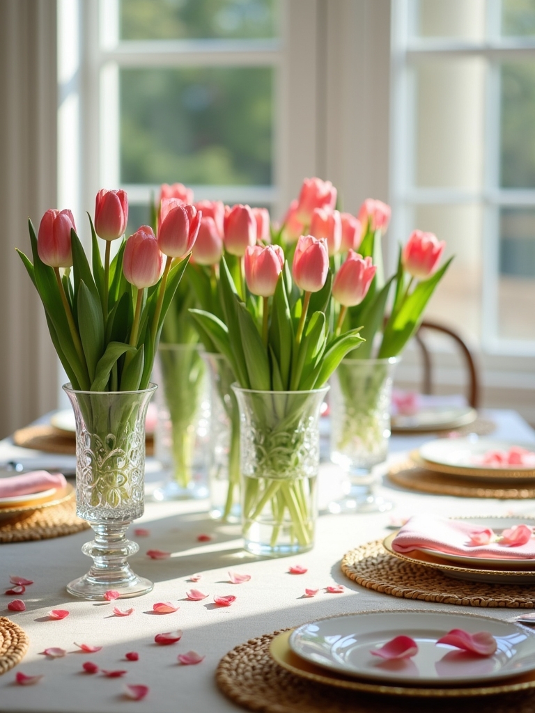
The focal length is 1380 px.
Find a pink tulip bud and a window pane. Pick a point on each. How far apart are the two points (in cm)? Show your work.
Pink tulip bud: pixel (143, 259), depth ≈ 126.0 cm
Window pane: pixel (196, 125), depth ≈ 337.5 cm
Difference across the image ≈ 48.0 cm
Depth difference = 337.5 − 126.0 = 211.5 cm
Total distance = √(difference across the image² + depth difference²) = √(48.0² + 211.5²) = 216.9 cm
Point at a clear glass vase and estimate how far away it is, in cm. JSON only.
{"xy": [111, 486], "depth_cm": 130.7}
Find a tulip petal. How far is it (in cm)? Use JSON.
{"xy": [396, 649], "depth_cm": 111.5}
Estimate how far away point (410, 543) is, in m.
1.367
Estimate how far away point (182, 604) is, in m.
1.286
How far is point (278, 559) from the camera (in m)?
1.438
